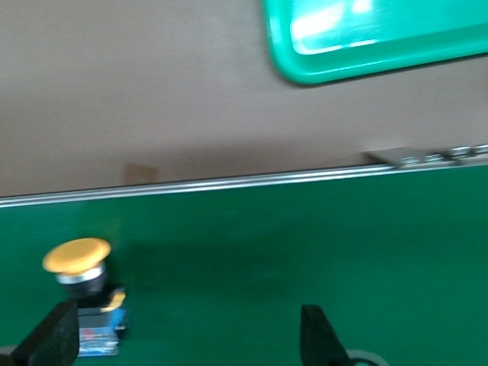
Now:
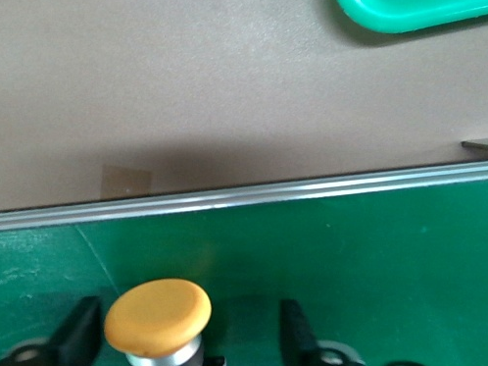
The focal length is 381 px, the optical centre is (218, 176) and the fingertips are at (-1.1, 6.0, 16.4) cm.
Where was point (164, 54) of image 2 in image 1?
[166, 90]
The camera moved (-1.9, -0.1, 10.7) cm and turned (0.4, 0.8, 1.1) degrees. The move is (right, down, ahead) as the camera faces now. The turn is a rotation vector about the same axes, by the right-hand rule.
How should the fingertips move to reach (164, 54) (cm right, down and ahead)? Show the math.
Match in image 1: (166, 90)
Lens distortion: small
Without the rotation = (166, 90) rotated by (-0.4, -0.8, -1.1) degrees = (159, 94)
Disparity in y = 94 - 54 = 40 px
Pixels from centre = 94 - 176 = -82 px
Depth = (focal length × move down - pixels from centre × move ahead) / disparity = (381 × (-0.1) - (-82) × 10.7) / 40 = (-38.1 - (-877.4)) / 40 = 839.3 / 40 = 21.0 cm
Right of the camera = (x - centre x) × depth / focal length = (164 - 218) × 21.0 / 381 = -3.0 cm
Down from the camera = (y - centre y) × depth / focal length = (54 - 176) × 21.0 / 381 = -6.7 cm
From the fingertips = (right, down, depth) - fingertips = (-3.0, -6.7, 21.0) - (-1.1, 6.0, 16.4) = (-1.9, -12.7, 4.6) cm
Between the fingers? no
